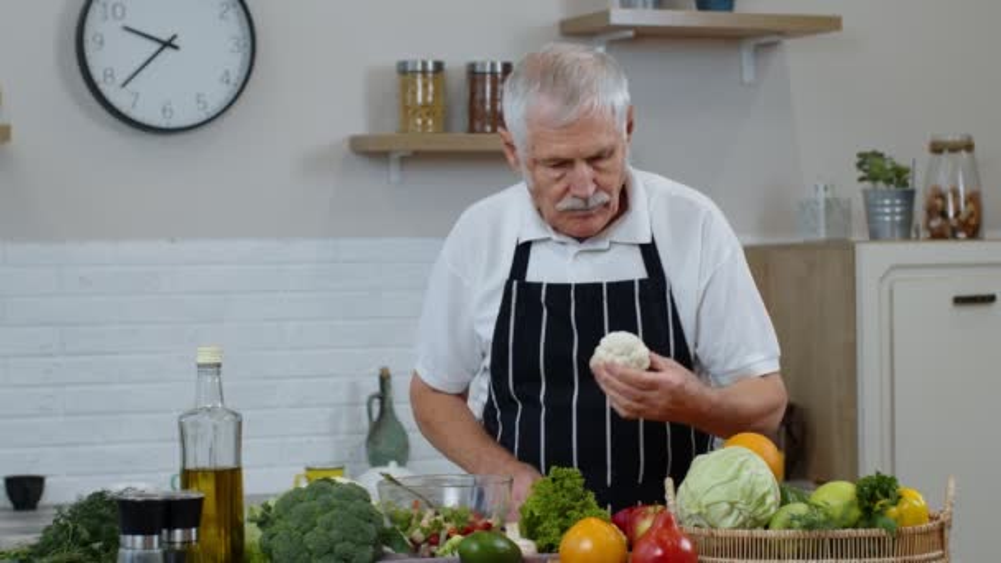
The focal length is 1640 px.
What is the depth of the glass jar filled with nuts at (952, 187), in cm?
498.0
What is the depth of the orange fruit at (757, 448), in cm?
237.1
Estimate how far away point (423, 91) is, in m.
4.699
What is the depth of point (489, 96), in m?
4.770
